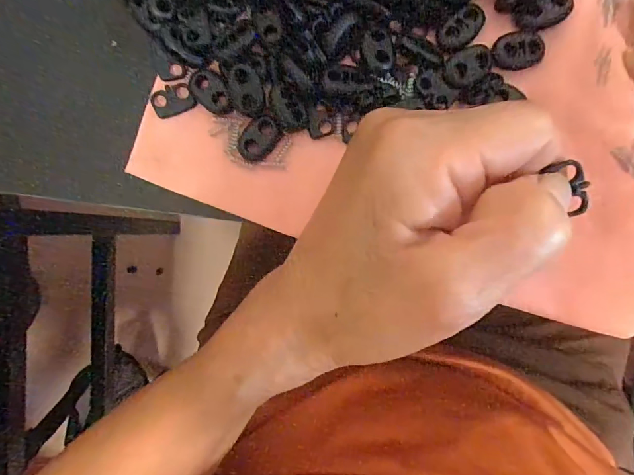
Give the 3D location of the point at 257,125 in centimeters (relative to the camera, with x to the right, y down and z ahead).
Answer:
(-2.6, -4.9, 17.7)

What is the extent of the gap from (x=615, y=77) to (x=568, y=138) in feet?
0.10

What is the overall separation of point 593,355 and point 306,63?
1.134ft

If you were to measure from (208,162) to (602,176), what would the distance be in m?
0.17

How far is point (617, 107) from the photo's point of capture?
173 millimetres

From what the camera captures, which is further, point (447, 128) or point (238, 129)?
point (238, 129)

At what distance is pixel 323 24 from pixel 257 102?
42mm

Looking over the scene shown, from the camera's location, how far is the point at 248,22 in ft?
0.56

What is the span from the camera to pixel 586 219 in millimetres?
175

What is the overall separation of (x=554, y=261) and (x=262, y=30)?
6.29 inches

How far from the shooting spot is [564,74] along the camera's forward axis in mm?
172

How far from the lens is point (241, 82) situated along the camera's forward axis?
0.17 metres

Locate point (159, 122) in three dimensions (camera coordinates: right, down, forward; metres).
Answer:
(-0.069, -0.050, 0.179)

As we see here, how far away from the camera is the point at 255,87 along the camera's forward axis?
175mm

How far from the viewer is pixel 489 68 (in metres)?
0.17

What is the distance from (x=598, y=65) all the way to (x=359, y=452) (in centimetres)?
23.9

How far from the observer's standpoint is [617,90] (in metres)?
0.17

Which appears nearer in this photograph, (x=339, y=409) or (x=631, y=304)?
(x=631, y=304)

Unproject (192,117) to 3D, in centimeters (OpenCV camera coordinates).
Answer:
(-5.5, -5.3, 18.1)

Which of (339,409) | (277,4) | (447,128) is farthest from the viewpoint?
(339,409)

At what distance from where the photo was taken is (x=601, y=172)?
0.570ft

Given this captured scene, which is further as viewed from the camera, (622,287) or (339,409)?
(339,409)

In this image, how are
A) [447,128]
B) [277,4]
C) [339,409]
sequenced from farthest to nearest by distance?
[339,409] → [277,4] → [447,128]
